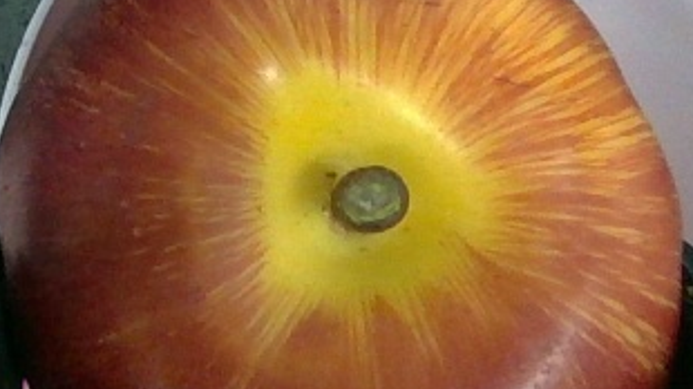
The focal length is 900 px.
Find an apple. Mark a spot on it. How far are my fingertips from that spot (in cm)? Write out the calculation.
Where the fingertips would meet: at (330, 260), depth ≈ 10.2 cm
Apple: at (338, 202), depth ≈ 7.9 cm
Forward = object depth - fingertip depth = 7.9 - 10.2 = -2.3 cm
Right of the fingertips ≈ -0.2 cm
Down from the fingertips ≈ -0.9 cm
Straight-line distance = √(forward² + right² + down²) = √((-2.3)² + (-0.2)² + (-0.9)²) = 2.5 cm
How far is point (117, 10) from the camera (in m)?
0.088
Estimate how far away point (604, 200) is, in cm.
8.2
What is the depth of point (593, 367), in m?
0.078
